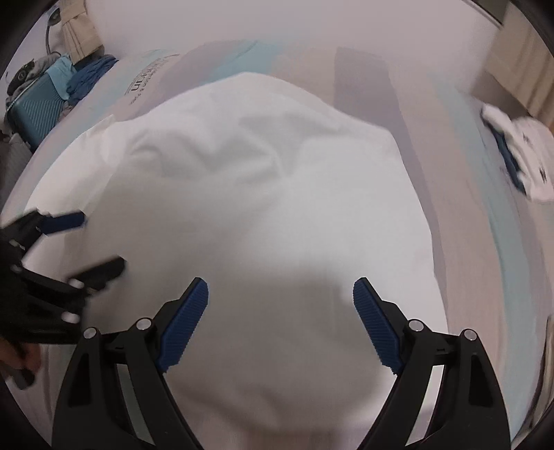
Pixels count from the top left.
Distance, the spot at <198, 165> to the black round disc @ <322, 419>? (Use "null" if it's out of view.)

null

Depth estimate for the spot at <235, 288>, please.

roughly 15.7cm

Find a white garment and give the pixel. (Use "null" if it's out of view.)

<263, 194>

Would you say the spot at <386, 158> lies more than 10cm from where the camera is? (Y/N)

Y

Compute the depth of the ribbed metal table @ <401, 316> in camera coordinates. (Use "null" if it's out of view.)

null

